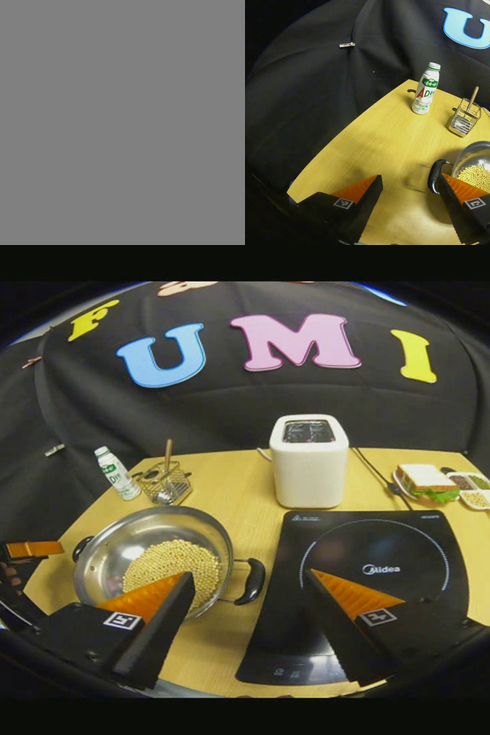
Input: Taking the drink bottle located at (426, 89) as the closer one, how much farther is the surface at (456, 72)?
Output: 159 millimetres
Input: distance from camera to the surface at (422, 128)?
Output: 313 millimetres
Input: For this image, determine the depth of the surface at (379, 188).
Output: 126 millimetres
